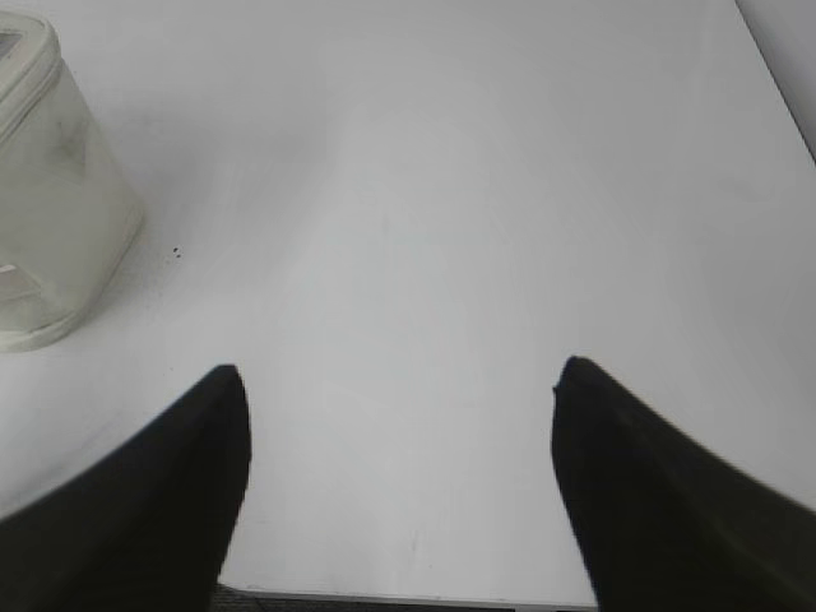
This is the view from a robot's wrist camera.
> Is the separation between the bag @ (58,217) and the tool tip below 0.7 m?
a: Yes
b: No
a
